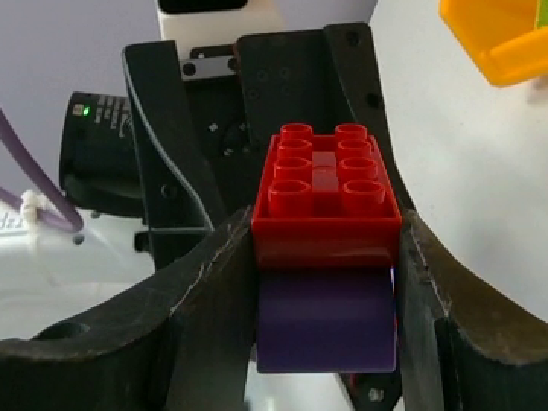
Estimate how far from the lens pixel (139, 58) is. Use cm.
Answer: approximately 24.2 cm
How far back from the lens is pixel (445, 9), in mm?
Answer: approximately 372 mm
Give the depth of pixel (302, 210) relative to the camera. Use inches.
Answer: approximately 5.3 in
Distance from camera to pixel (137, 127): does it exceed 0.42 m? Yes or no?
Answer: no
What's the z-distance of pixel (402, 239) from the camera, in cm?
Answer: approximately 11.7 cm
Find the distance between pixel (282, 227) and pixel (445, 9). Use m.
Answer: approximately 0.296 m
